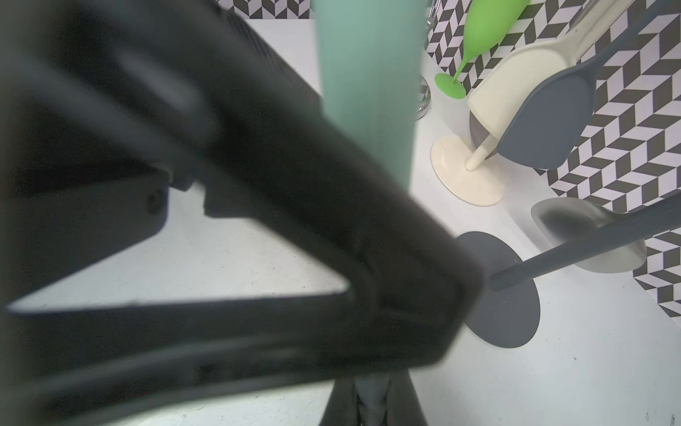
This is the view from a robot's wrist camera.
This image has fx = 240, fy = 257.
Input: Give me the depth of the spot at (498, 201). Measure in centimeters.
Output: 40.4 cm
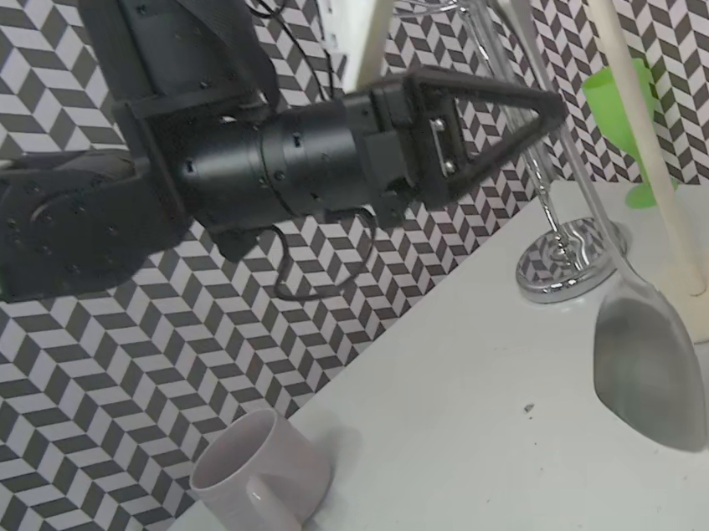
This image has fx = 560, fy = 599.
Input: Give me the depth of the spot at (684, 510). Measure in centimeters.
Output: 34.1 cm
